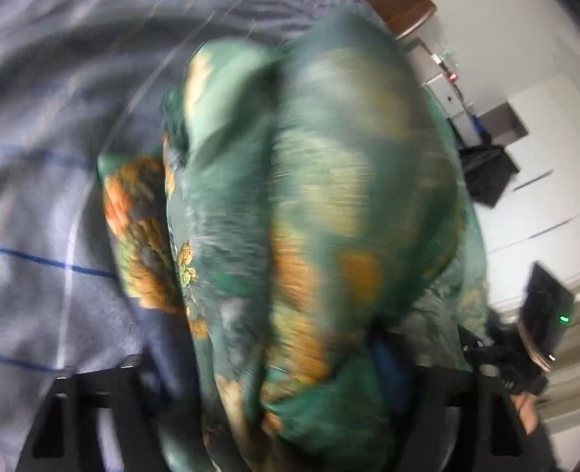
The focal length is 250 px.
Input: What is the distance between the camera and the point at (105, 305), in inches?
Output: approximately 3.2 in
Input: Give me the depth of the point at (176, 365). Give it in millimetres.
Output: approximately 69 mm
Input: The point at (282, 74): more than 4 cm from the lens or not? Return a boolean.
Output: true
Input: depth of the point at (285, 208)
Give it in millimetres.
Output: approximately 64 mm
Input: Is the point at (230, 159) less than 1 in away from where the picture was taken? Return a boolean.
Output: false
